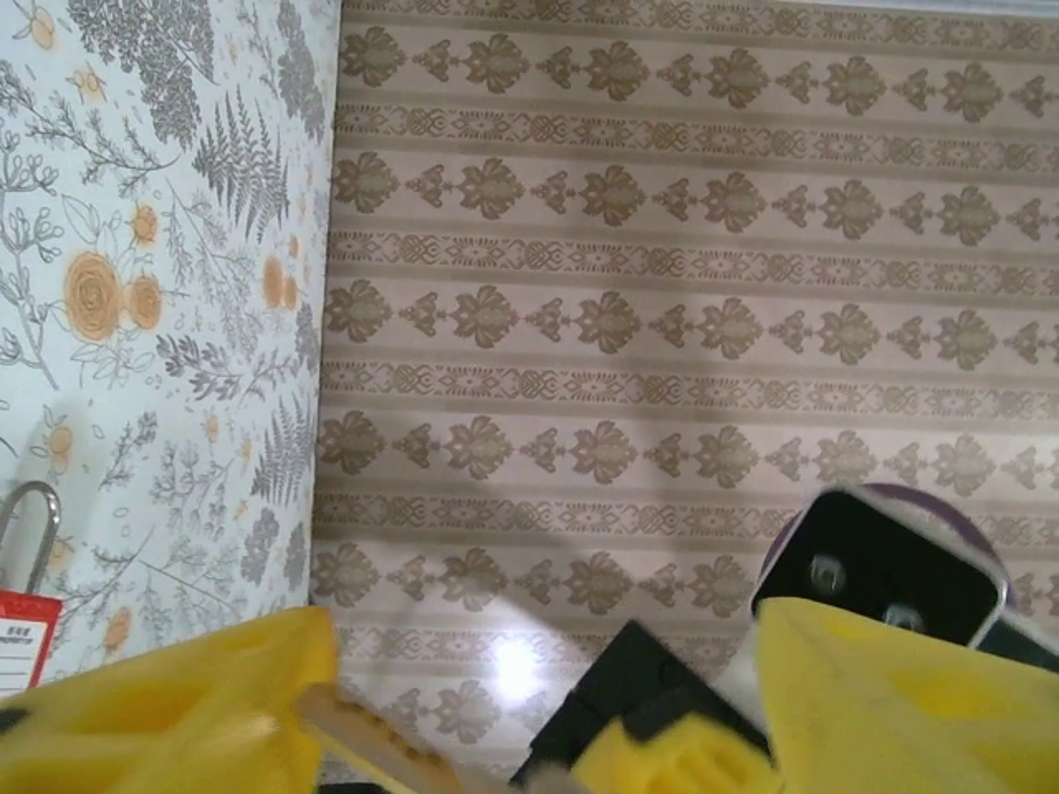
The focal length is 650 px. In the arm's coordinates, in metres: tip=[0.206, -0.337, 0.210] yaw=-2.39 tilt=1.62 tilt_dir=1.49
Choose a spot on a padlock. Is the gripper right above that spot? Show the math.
Padlock: at (27, 612)
Where the gripper would land: left of the picture
Offset right in the picture ≈ -0.150 m (as if seen from straight overhead; perspective puts the point's pixel right of the landing spot)
Offset up in the picture ≈ 0.001 m
Picture right, in the arm's axes = (cos(yaw), sin(yaw)) = (cos(-2.39), sin(-2.39)) = (-0.731, -0.683)
Picture up, in the arm's axes = (-sin(yaw), cos(yaw)) = (0.683, -0.731)
Move = offset right × picture right + offset up × picture up = -0.150 × (-0.731, -0.683) + 0.001 × (0.683, -0.731) = (0.110, 0.102) m
Target = tip + move = (0.206, -0.337) + (0.110, 0.102) = (0.316, -0.235) m
Distance to move = √(0.110² + 0.102²) = 0.150 m
Lined up (within 0.02 m)? 0.150 ≥ 0.02, so no
